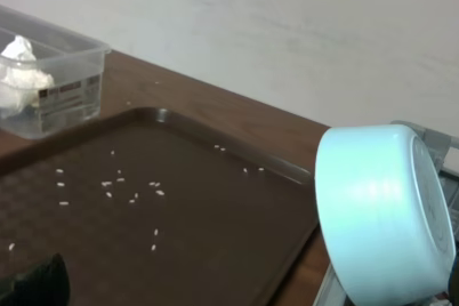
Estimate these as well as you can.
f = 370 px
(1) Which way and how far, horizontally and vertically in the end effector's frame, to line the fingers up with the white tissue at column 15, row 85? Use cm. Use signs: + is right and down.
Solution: [-25.9, 2.8]
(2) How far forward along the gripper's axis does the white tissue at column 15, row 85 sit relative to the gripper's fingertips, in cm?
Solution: 30.3
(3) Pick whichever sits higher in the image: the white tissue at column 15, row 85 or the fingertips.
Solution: the white tissue at column 15, row 85
